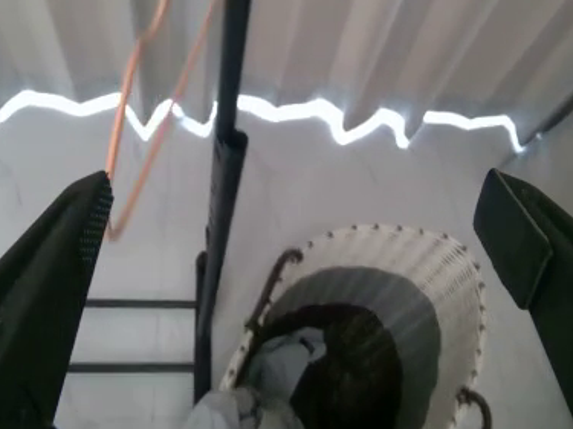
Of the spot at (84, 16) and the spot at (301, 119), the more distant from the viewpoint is the spot at (301, 119).
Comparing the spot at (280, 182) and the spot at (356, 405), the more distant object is the spot at (280, 182).
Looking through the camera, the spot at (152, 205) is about 4.0 feet away.
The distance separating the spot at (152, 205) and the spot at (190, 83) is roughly 1.1 feet.
